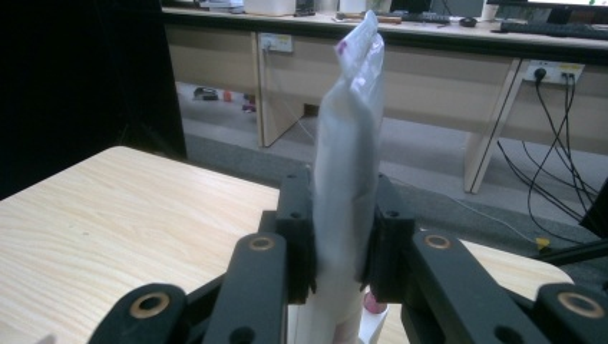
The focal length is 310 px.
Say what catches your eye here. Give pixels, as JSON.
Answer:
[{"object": "clear plastic bag", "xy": [347, 144]}]

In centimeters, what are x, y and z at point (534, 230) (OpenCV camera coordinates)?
(101.4, 25.5, 136.1)

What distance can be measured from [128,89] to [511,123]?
168.2cm

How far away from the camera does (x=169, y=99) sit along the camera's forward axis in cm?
144.8

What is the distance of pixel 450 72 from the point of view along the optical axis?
1.324 metres

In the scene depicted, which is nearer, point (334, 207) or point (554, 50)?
point (334, 207)

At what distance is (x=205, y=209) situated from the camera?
47.9cm

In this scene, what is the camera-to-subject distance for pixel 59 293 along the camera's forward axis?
0.355m

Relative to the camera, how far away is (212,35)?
1.682 meters

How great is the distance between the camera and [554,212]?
1.454 metres

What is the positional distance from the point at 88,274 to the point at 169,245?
0.096m

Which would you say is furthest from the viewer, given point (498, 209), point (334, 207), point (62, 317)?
point (498, 209)

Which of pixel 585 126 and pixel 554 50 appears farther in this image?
pixel 585 126

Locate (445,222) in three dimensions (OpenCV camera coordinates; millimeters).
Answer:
(641, 230, 1409)

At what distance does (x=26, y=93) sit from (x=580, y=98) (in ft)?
6.596

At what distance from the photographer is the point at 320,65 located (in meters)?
1.539

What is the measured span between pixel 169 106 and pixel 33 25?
53.7cm

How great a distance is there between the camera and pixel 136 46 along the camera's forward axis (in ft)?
4.312
